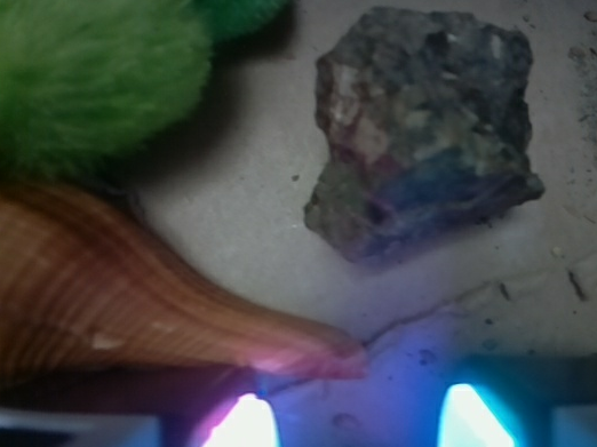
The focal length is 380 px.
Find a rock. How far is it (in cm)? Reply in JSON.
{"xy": [424, 129], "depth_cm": 3.7}
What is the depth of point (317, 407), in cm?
6.6
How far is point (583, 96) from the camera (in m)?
0.07
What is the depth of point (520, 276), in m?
0.07
